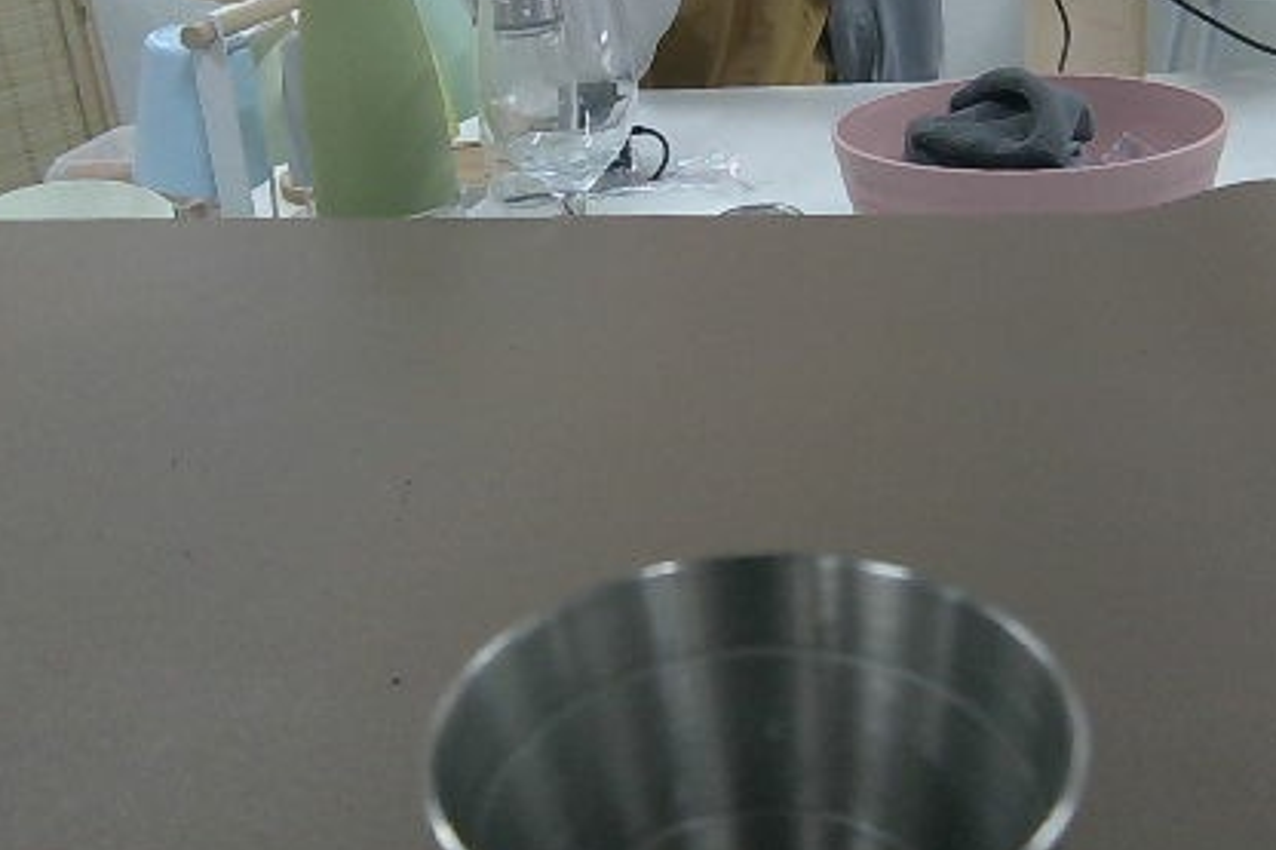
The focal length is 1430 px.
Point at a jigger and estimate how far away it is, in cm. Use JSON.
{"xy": [737, 784], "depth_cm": 12.6}
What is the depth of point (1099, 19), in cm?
110.2
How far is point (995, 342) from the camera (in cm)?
44.9
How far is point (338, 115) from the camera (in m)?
0.666
